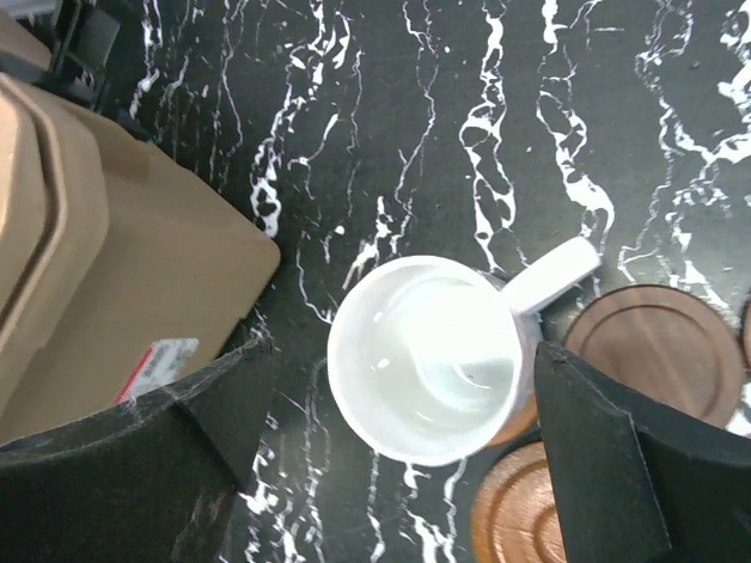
Would the tool's pointing direction hit within 40 mm of the small white ceramic mug? No.
Along the gripper's forward direction, how far do the fingertips have left to the small white ceramic mug (mm)? Digits only. 40
